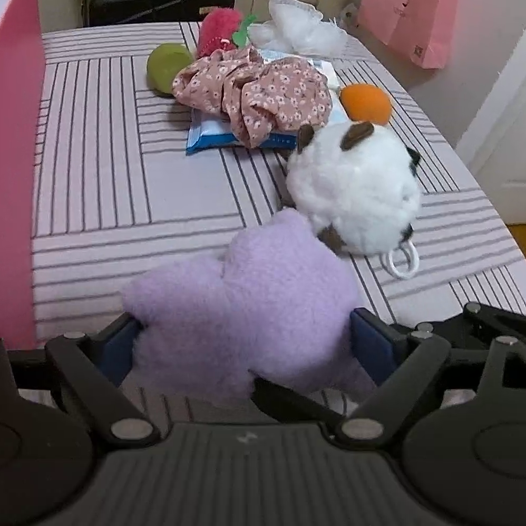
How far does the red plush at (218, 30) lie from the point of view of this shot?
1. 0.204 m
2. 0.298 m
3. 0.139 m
2.
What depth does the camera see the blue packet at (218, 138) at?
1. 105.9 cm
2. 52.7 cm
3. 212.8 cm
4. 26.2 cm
4.
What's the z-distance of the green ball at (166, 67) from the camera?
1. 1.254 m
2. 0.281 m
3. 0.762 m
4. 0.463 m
2.
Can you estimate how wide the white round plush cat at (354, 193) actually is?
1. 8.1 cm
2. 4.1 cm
1.
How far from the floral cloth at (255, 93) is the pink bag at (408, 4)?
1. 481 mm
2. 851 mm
2.
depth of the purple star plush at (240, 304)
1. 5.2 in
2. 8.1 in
1.
